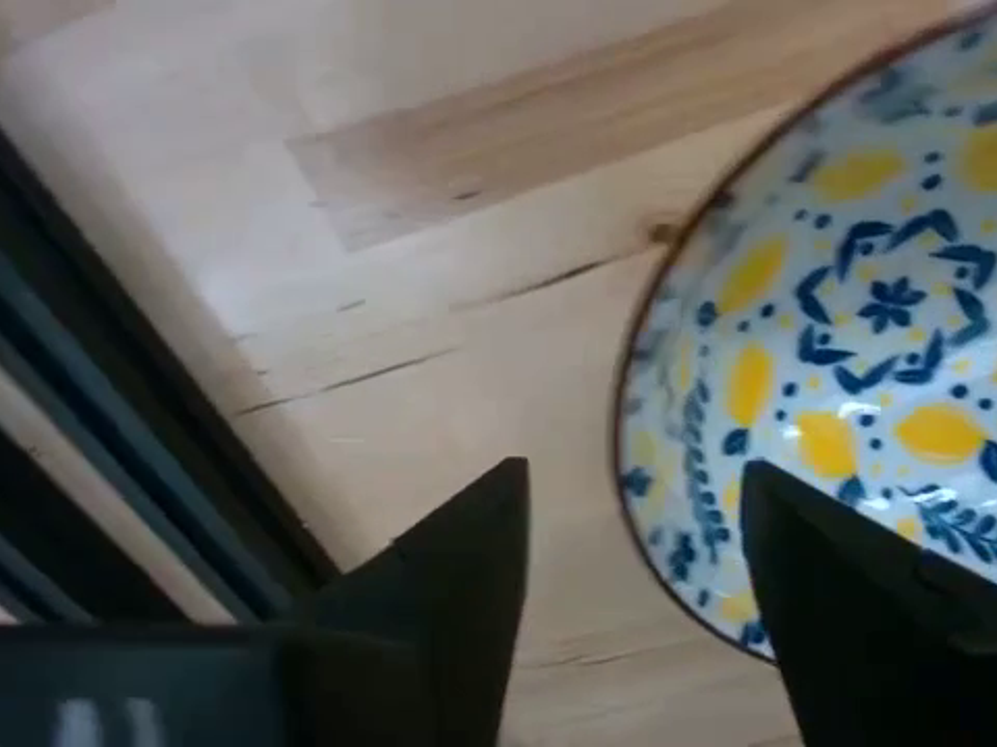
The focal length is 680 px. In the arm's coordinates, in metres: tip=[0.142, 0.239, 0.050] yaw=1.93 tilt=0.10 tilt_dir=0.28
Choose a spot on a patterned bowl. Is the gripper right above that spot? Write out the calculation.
Patterned bowl: at (939, 328)
Going straight down, the gripper lands at: (632, 359)
Error right in the image: about 0.063 m
Error up in the image: about 0.012 m
Image right, in the arm's axes = (cos(yaw), sin(yaw)) = (cos(1.93), sin(1.93)) = (-0.352, 0.936)
Image up, in the arm's axes = (-sin(yaw), cos(yaw)) = (-0.936, -0.352)
Move = error right * image right + error up * image up = 0.063 * (-0.352, 0.936) + 0.012 * (-0.936, -0.352) = (-0.033, 0.055) m
Goal = tip + move = (0.142, 0.239) + (-0.033, 0.055) = (0.109, 0.294) m
Length of the move = sqrt((-0.033)^2 + 0.055^2) = 0.064 m
Lined up (within 0.02 m)? 0.064 >= 0.02, so no
